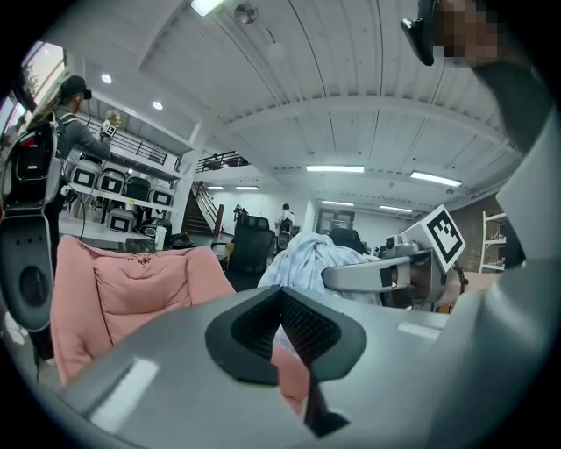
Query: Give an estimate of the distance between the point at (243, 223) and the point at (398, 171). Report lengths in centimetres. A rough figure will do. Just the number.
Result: 378
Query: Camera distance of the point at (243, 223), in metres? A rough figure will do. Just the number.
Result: 1.79
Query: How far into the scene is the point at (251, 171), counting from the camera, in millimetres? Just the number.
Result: 4521
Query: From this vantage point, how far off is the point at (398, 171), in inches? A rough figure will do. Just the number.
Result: 100
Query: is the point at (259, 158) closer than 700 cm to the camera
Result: yep
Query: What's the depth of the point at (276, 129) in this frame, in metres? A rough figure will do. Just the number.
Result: 2.32
